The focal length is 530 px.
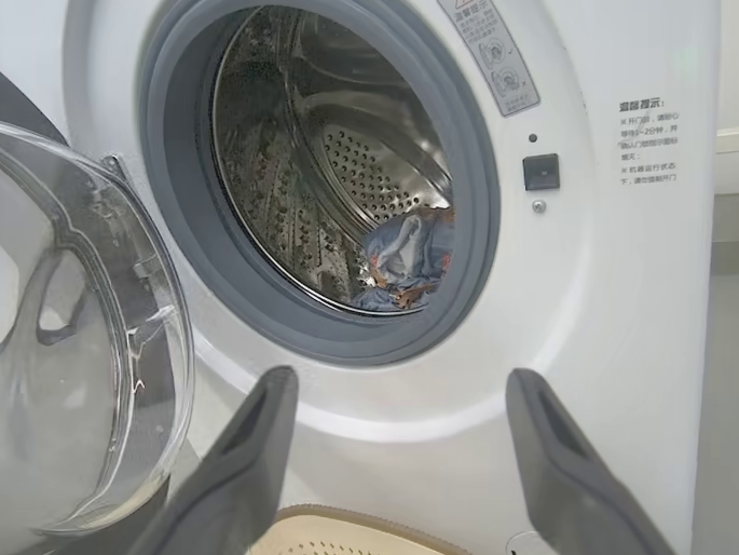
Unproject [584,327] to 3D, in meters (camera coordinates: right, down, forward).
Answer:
(0.149, 0.035, 0.362)

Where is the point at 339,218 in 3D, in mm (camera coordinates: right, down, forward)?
(-45, -86, 787)

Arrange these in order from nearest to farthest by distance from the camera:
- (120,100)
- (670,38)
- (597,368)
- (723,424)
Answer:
(670,38) < (597,368) < (120,100) < (723,424)

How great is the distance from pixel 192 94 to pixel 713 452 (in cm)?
72.5

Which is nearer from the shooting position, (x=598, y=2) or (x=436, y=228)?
(x=598, y=2)

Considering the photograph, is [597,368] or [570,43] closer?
[570,43]

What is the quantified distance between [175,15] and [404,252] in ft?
0.98

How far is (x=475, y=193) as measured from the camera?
14.47 inches

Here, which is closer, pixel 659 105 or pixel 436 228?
pixel 659 105

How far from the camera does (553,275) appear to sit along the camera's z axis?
0.37 metres

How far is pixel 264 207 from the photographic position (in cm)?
72.4

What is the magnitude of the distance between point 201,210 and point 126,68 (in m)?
0.14

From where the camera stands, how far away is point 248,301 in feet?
1.77

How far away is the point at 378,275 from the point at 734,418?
0.53m

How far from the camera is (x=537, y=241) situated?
0.37 meters

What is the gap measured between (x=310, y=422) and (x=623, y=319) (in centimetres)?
33.7

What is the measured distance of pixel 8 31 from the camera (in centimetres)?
46.2

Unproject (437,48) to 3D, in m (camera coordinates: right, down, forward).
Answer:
(0.043, -0.145, 0.337)

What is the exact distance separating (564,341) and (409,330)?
0.13 m

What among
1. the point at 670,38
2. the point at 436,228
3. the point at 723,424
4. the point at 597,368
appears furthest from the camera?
the point at 723,424

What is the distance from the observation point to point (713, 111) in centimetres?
27.2

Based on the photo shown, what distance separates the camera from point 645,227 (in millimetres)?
312

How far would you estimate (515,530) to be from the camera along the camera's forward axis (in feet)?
1.61
